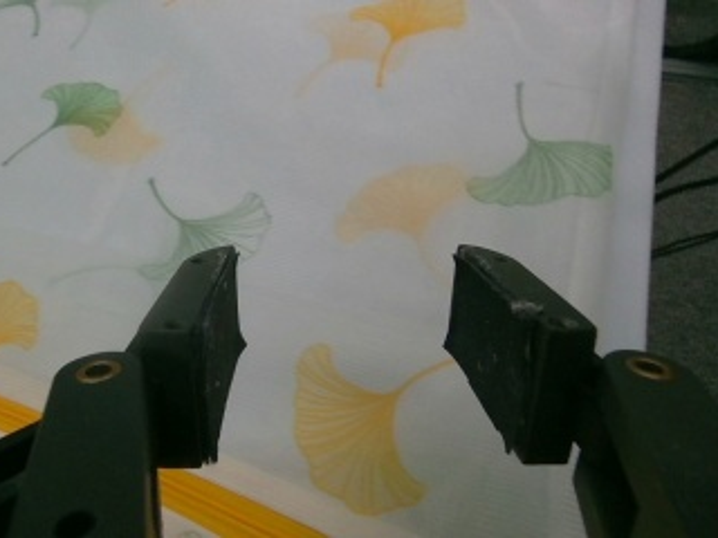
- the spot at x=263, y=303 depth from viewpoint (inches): 6.7
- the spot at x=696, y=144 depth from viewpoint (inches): 43.3
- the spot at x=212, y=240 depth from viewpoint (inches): 7.3
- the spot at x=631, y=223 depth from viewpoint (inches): 6.9
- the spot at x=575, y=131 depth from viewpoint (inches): 7.7
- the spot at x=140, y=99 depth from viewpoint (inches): 8.8
